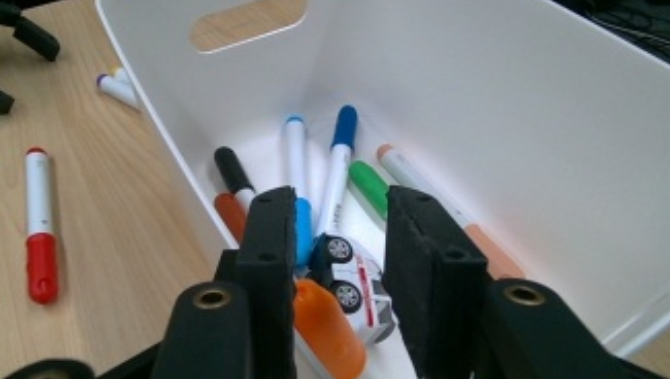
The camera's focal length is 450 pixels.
Question: In this picture, how far from the camera is the orange-capped marker near (x=328, y=326) in millimeters? Leave out the unit.
Answer: 180

Question: What's the distance to the small white toy car near (x=353, y=277) from the camera position in millimeters? Leave out the unit.
Answer: 229

Question: If you stretched a string from the orange-capped marker near (x=328, y=326) straight to the small white toy car near (x=353, y=277), how long would it be in millimeters? Leave out the unit.
Answer: 52

